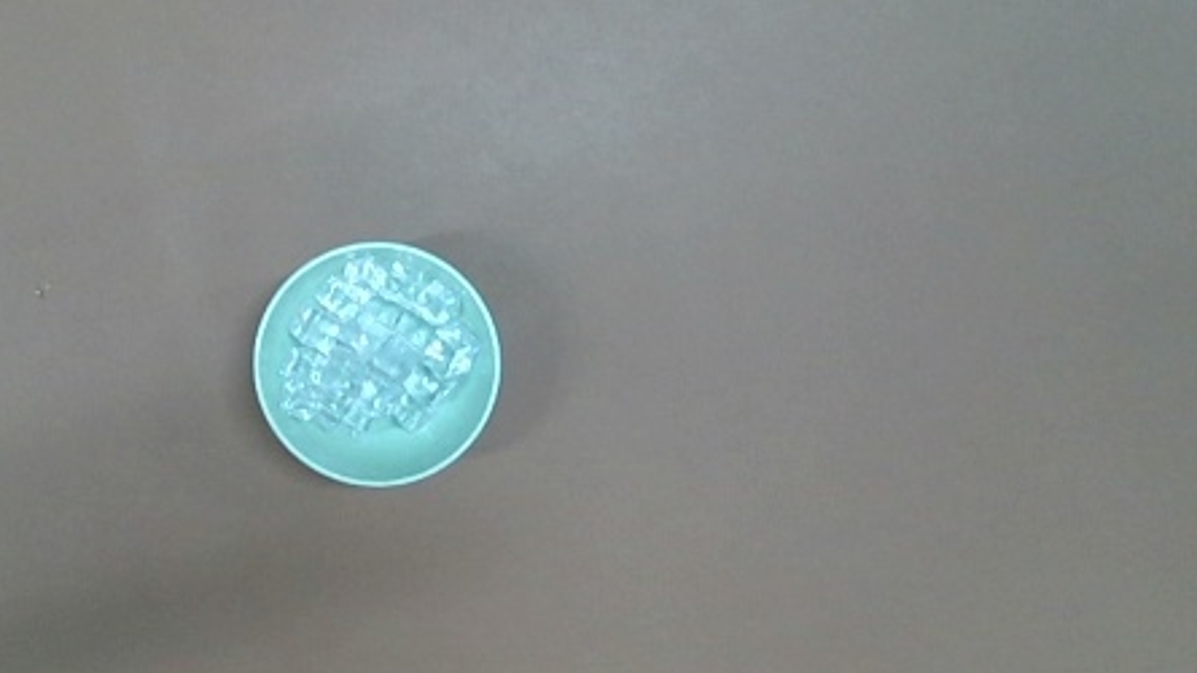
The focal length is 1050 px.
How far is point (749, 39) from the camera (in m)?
0.60
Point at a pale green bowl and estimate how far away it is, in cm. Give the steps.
Pixel: (391, 456)
Opposite edges: (254, 364), (498, 364)
Size in the image = 498 - 254 = 244 px
Actual size ~ 13.4 cm
Distance from the camera = focal length * actual size / size in the image = 1050 * 13.4 / 244 = 57.7 cm
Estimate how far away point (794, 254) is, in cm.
61.8
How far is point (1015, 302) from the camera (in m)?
0.63
